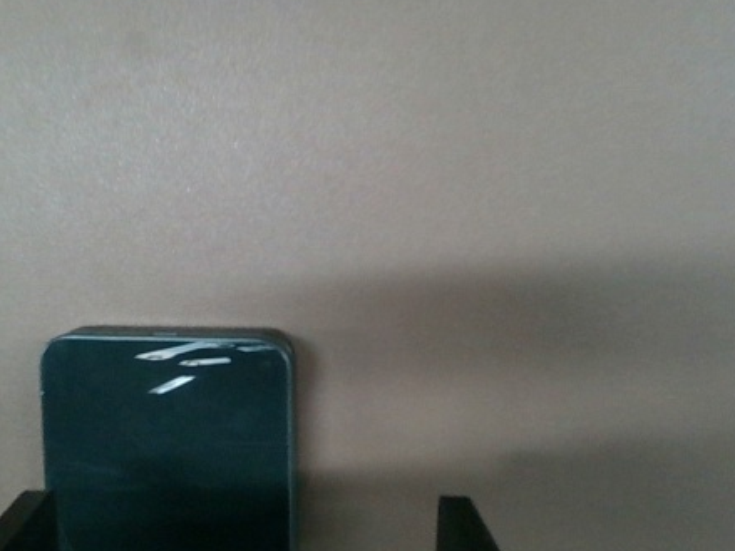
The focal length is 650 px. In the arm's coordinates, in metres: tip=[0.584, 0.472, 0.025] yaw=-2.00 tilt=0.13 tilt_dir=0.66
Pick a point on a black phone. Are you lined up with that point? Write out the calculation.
Black phone: at (176, 476)
Going straight down, the gripper lands at: (263, 485)
Error right in the picture ~ -0.025 m
Error up in the picture ~ 0.002 m
Picture right, in the arm's axes = (cos(yaw), sin(yaw)) = (cos(-2.00), sin(-2.00)) = (-0.416, -0.909)
Picture up, in the arm's axes = (-sin(yaw), cos(yaw)) = (0.909, -0.416)
Move = error right * picture right + error up * picture up = -0.025 * (-0.416, -0.909) + 0.002 * (0.909, -0.416) = (0.012, 0.022) m
New position = tip + move = (0.584, 0.472) + (0.012, 0.022) = (0.596, 0.494) m
Distance to move = sqrt(0.012**2 + 0.022**2) = 0.025 m
Lined up (within 0.02 m)? 0.025 >= 0.02, so no
